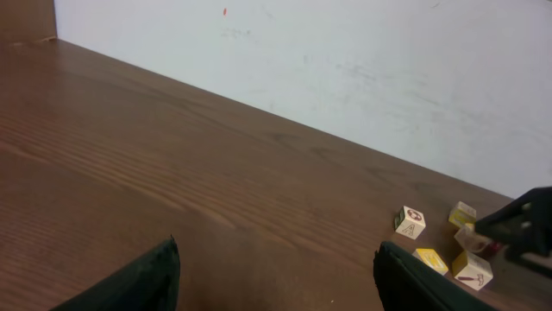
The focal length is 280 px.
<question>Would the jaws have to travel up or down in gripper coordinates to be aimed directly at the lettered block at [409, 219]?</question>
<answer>down</answer>
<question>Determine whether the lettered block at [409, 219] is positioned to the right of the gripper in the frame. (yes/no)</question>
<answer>yes</answer>
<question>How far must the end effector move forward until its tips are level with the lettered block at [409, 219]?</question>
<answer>0.237 metres</answer>
